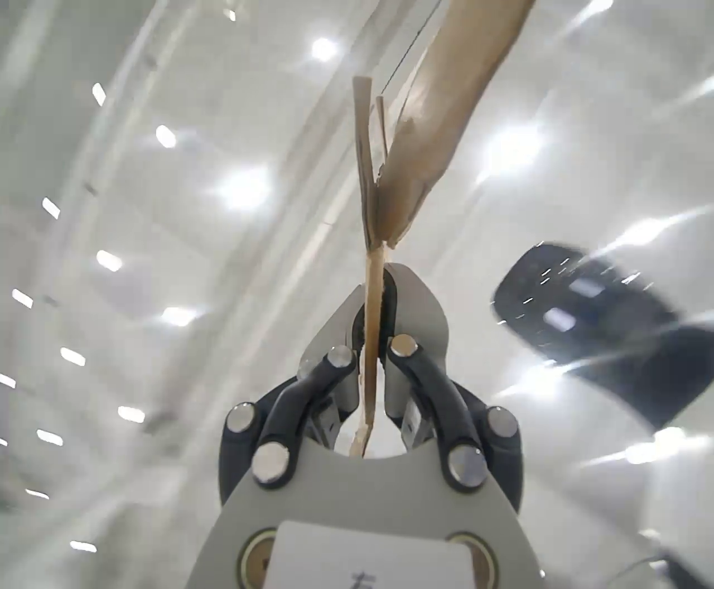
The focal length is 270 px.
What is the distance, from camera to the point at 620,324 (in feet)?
0.978

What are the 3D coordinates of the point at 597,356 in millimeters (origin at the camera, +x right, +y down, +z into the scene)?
(263, 87, 310)

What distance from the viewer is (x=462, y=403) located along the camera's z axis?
7.2 cm

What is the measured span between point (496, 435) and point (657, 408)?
35.2 cm

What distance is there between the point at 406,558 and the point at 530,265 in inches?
16.16

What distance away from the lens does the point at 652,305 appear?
28.9 cm

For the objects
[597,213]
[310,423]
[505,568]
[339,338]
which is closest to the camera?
[505,568]

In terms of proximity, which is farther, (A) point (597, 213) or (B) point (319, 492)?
(A) point (597, 213)

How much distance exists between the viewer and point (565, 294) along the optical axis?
13.45 inches

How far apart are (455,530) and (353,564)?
2.0 centimetres

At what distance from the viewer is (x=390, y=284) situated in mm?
111

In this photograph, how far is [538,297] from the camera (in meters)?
0.360

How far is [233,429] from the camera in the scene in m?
0.067

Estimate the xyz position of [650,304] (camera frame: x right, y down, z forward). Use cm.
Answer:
(30.9, 2.4, 29.1)

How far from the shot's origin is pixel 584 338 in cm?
31.9

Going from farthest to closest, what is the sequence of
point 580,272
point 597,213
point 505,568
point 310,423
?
point 597,213 > point 580,272 > point 310,423 > point 505,568

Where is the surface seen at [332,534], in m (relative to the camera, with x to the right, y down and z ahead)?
(-0.007, 0.047, 0.047)

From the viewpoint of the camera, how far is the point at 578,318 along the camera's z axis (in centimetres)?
32.6

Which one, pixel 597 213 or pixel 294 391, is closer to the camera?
pixel 294 391

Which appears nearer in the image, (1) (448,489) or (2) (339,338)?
(1) (448,489)
